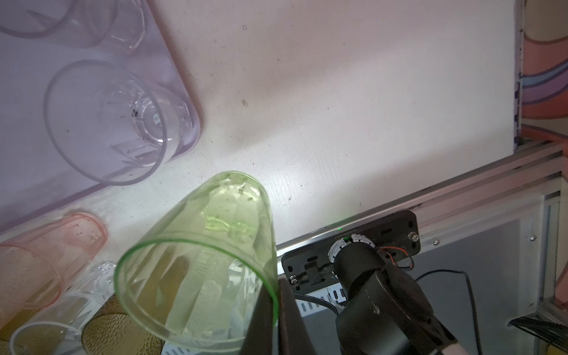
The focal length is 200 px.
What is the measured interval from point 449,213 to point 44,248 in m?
0.485

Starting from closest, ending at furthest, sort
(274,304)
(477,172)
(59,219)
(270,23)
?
(274,304), (270,23), (59,219), (477,172)

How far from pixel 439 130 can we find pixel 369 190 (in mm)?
109

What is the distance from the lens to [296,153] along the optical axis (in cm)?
25.1

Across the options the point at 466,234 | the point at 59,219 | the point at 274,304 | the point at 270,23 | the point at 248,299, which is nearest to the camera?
the point at 274,304

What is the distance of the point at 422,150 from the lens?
25.9 cm

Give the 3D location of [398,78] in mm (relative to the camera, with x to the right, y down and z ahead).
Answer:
(148, -108, 233)

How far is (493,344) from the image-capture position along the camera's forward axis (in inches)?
14.28

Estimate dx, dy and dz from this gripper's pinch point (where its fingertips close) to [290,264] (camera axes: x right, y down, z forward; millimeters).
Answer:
(27, 71, 203)

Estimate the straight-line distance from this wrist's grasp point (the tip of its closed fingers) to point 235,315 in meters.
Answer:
0.038

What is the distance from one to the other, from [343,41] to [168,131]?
202 millimetres

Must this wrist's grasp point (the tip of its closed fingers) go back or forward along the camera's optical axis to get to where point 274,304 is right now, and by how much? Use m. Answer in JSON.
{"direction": "back", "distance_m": 0.017}

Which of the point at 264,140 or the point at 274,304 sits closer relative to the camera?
the point at 274,304

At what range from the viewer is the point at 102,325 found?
21.3 centimetres

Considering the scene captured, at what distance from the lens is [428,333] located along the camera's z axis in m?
0.156

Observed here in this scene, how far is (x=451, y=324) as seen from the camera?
343mm

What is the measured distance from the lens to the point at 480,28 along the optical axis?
223 millimetres

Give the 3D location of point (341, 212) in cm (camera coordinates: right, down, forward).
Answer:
(9.7, 4.7, 28.0)

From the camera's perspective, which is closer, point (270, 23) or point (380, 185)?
point (270, 23)

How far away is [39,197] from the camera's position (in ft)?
0.812

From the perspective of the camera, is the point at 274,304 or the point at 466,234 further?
the point at 466,234

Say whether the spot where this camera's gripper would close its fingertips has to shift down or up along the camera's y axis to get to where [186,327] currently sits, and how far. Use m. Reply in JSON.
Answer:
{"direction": "down", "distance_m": 0.027}

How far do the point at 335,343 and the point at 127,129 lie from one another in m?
0.290

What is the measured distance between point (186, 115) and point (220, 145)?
0.048 metres

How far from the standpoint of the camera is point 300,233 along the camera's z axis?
0.287 metres

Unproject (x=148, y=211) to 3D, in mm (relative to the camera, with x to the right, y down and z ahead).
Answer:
(-163, 42, 263)

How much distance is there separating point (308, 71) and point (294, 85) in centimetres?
2.1
